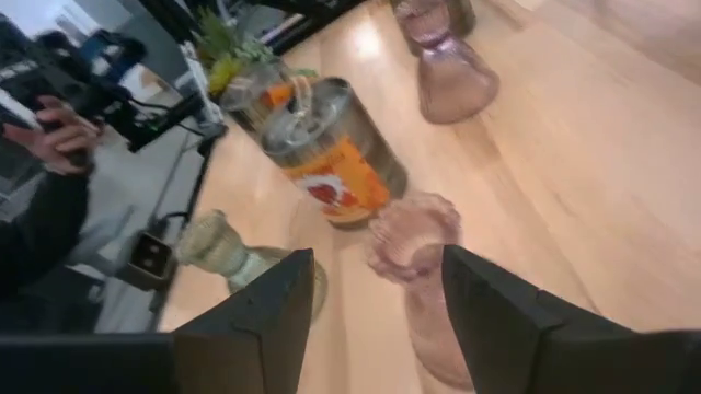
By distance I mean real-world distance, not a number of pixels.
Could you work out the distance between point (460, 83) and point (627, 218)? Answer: approximately 154 mm
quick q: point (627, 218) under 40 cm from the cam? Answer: yes
